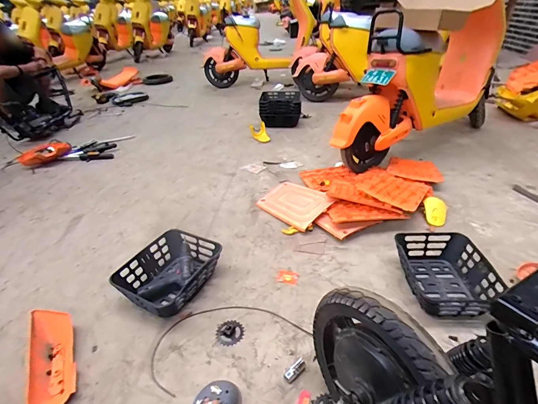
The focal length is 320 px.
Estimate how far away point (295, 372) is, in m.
0.855
